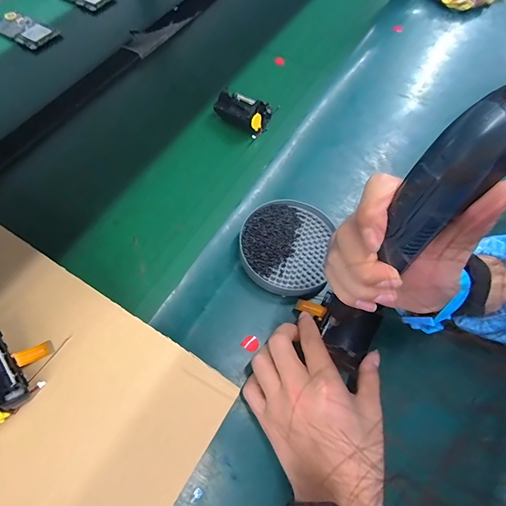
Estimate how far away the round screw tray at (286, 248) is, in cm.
40.2
